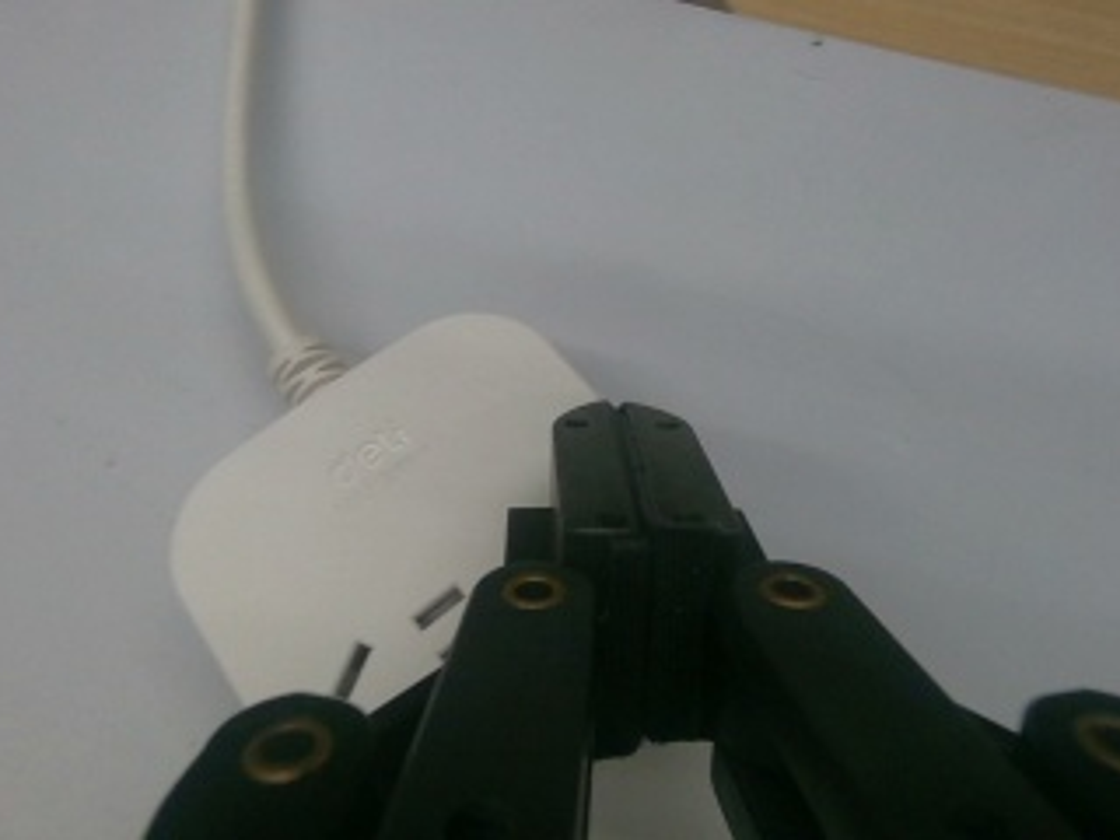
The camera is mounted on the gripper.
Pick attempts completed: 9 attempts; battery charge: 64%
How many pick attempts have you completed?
I have completed 9 attempts.

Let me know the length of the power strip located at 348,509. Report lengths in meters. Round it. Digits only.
0.07

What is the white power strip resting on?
A pale, greyish surface.

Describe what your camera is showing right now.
Your black gripper with its jaws closed is in front of a white power strip with a cord, lying on a pale surface.

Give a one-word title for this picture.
Gripper

